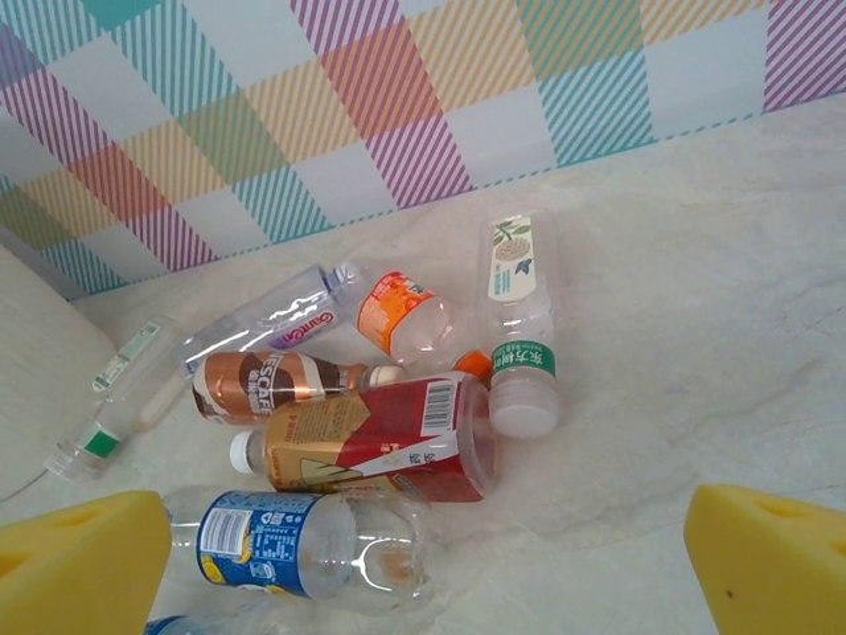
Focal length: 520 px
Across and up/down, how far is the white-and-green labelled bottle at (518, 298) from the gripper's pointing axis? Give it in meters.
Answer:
Right by 0.061 meters / down by 0.060 meters
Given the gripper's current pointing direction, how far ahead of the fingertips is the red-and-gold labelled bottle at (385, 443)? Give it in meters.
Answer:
0.162 meters
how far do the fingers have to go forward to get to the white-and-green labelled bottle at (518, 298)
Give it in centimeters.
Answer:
23.1 centimeters
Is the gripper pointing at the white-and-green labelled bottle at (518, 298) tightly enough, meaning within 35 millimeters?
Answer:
No
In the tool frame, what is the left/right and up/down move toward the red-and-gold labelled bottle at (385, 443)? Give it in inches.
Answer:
Left by 0.8 inches / down by 4.7 inches
